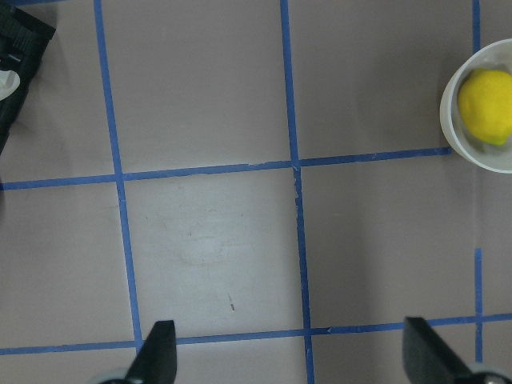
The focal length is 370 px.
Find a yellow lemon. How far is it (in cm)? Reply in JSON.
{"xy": [486, 92], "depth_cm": 43.8}
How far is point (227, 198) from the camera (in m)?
0.507
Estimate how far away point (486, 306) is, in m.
0.518
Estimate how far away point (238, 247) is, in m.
0.515
